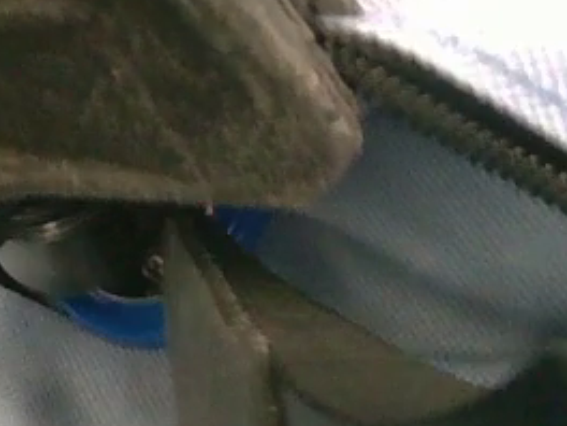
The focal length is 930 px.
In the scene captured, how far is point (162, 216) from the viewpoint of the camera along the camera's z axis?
141 millimetres

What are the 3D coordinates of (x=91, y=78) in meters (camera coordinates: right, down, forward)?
(-0.014, -0.010, 0.068)

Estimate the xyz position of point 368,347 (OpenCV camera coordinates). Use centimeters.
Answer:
(0.7, 1.2, 9.3)

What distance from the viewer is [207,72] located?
0.069 metres

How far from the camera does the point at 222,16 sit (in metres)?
0.064

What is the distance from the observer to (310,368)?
0.282 ft

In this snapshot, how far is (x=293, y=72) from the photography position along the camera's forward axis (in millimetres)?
72

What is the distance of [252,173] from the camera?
83mm

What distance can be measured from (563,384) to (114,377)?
12.7cm

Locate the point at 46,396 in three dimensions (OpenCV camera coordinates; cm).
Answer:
(-4.2, 3.2, 16.3)

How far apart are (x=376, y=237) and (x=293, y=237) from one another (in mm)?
13

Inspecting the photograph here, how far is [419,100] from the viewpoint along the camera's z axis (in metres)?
0.084

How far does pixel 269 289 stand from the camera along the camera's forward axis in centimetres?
10.9

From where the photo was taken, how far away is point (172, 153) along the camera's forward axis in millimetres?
79
